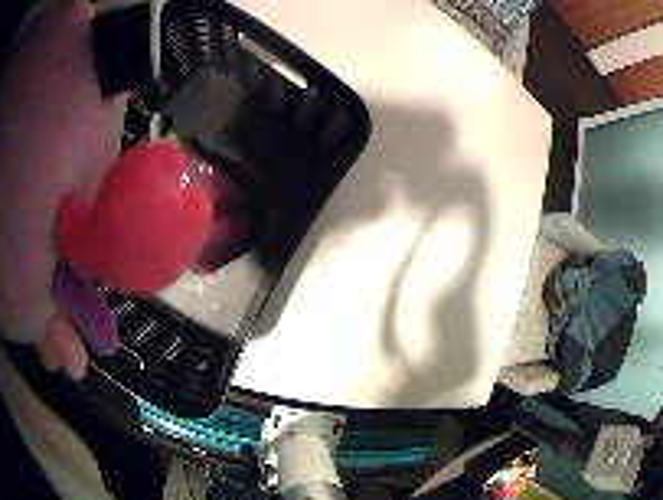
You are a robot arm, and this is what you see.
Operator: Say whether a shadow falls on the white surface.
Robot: Yes, a dark shadow does.
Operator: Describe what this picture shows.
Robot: A shiny red rounded object is in front of a black plastic basket on a white tabletop, with a large shadow across the table and assorted clutter around it.
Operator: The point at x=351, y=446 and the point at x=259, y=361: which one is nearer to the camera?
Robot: The point at x=259, y=361.
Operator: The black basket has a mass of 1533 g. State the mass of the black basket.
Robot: 1533 g
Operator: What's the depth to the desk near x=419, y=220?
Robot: 0.385 m.
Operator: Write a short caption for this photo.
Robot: Red object over a black basket
